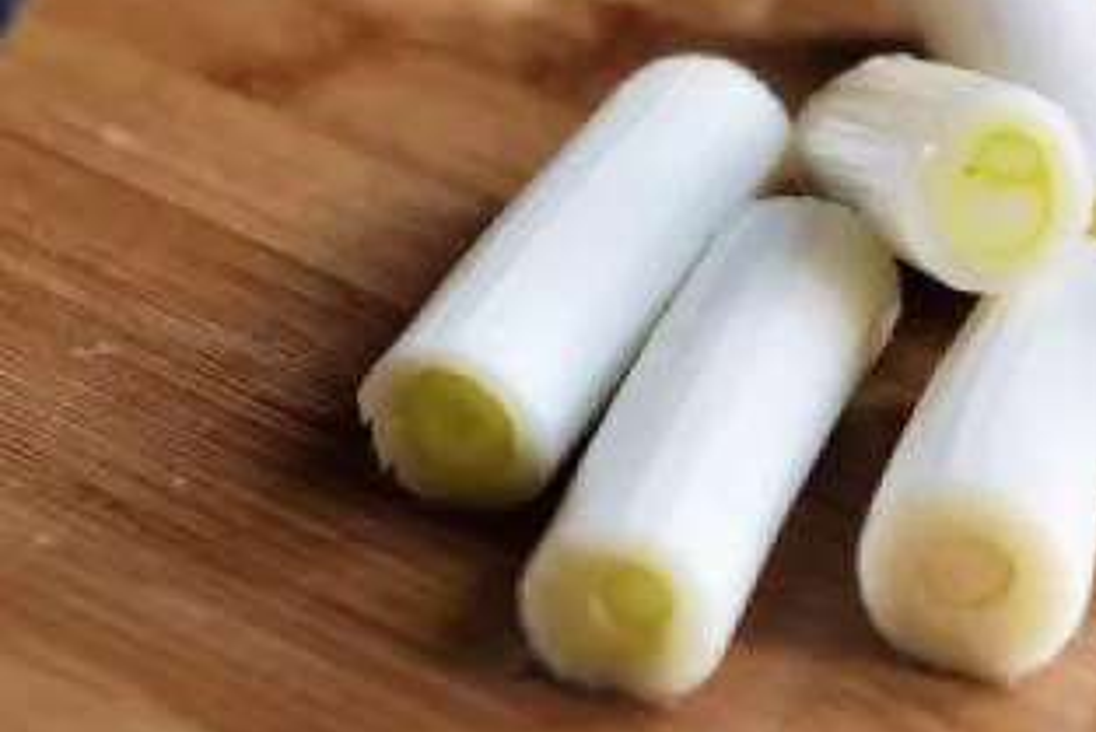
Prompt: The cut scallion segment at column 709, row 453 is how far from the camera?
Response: 39 centimeters

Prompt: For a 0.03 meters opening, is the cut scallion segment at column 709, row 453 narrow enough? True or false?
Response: True

